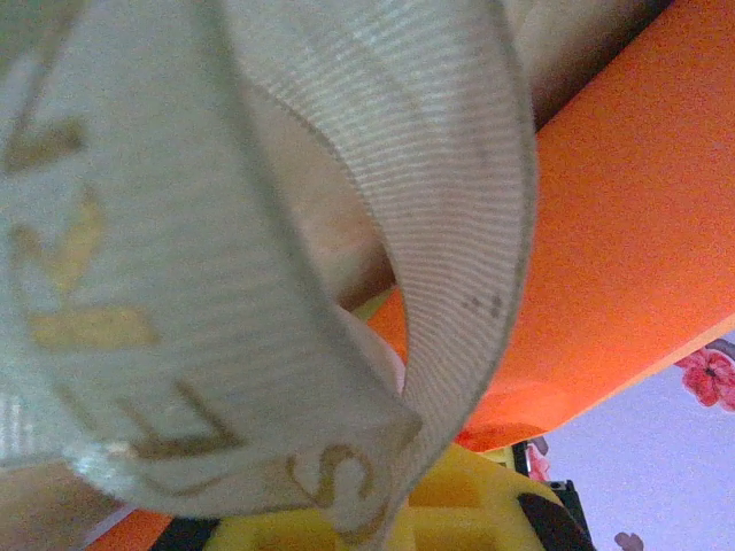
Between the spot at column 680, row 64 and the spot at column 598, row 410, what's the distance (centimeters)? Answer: 59.7 cm
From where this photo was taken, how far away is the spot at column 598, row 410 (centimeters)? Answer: 60.3 cm
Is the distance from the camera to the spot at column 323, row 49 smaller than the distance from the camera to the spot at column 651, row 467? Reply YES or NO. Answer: YES
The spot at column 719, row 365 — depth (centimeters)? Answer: 58.2 cm
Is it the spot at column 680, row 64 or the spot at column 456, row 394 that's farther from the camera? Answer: the spot at column 680, row 64
